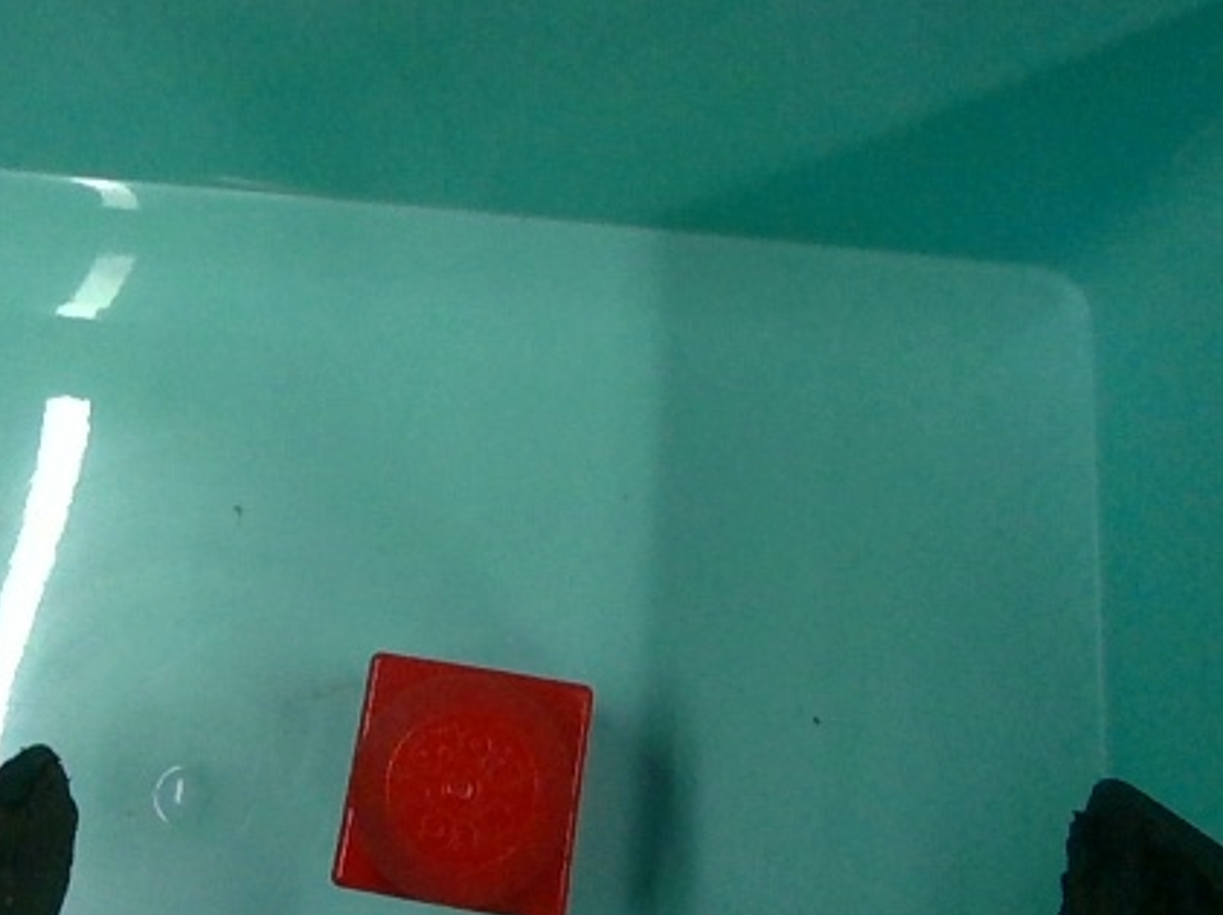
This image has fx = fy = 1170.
From this photo, how wide is the red block?
[A] 1.1 in [B] 0.7 in

[A]

